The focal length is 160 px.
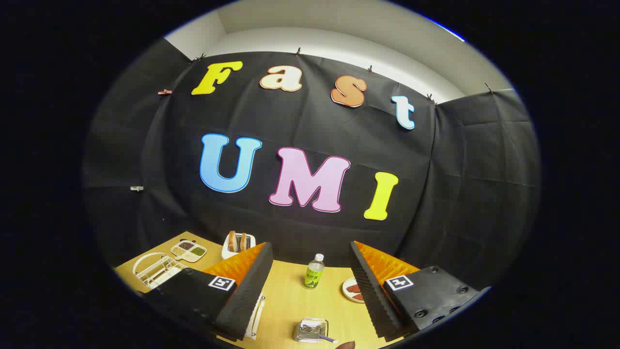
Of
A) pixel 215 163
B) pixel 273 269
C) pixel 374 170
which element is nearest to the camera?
pixel 273 269

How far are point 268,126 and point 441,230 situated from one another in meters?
1.156

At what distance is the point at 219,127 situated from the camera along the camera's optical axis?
63.9 cm

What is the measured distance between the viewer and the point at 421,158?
0.797 m

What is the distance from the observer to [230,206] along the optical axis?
2.251ft

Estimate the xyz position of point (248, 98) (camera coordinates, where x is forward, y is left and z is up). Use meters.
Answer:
(0.643, 0.328, 0.470)

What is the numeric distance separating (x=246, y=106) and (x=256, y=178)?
0.409 metres

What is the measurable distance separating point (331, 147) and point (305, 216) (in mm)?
391

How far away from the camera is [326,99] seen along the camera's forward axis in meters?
0.693

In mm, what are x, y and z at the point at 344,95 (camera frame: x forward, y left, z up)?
(707, -158, 509)

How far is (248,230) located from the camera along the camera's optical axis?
0.707 meters

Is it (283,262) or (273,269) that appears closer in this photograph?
(273,269)

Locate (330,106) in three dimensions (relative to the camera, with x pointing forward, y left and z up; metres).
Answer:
(0.699, -0.077, 0.416)

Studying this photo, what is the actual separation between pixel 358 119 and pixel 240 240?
81.2cm

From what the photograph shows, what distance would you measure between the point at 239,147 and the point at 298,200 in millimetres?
395

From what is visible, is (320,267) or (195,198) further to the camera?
(195,198)

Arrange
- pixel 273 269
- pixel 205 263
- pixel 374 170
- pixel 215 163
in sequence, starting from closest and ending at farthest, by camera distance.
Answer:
pixel 205 263 → pixel 273 269 → pixel 215 163 → pixel 374 170

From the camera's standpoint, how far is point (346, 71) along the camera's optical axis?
0.693 m

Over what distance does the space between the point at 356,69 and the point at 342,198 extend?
884mm

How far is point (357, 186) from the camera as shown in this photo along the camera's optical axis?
0.754 metres

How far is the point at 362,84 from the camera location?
712 mm

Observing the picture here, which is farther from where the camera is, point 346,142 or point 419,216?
point 419,216

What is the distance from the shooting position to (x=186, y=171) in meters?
0.637
